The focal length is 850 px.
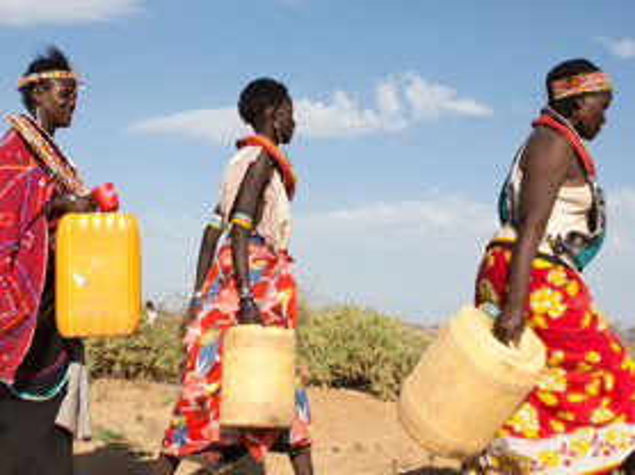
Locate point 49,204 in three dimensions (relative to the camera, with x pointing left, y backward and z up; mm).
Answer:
(1262, -3880, 154)

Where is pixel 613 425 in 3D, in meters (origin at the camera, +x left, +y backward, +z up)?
(-1.16, -3.57, -0.74)

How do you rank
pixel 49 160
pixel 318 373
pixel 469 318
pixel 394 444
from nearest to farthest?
pixel 469 318 < pixel 49 160 < pixel 394 444 < pixel 318 373

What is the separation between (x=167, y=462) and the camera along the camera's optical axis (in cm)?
414

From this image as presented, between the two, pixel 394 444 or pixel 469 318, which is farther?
pixel 394 444

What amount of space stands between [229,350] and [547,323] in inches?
53.7

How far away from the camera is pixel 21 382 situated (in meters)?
3.84

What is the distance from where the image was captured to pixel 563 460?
3.56m

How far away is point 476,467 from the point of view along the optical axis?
367 cm

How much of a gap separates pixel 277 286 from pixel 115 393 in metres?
4.51

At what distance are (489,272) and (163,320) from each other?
6867 mm

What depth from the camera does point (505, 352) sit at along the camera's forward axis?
328cm

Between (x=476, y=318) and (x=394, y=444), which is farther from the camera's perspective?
(x=394, y=444)

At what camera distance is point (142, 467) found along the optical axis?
18.9 ft

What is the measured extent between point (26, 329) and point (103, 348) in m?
5.30

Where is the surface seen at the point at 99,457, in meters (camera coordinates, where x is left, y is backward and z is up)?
(1.52, -5.85, -1.52)

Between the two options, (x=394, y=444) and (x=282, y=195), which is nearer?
(x=282, y=195)

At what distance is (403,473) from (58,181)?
307 cm

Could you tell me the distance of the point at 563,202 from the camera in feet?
12.0

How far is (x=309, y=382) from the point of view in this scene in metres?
8.90

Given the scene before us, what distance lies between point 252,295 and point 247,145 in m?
0.77

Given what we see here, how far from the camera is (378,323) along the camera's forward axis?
9629mm

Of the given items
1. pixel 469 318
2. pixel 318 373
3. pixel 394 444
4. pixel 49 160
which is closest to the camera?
pixel 469 318
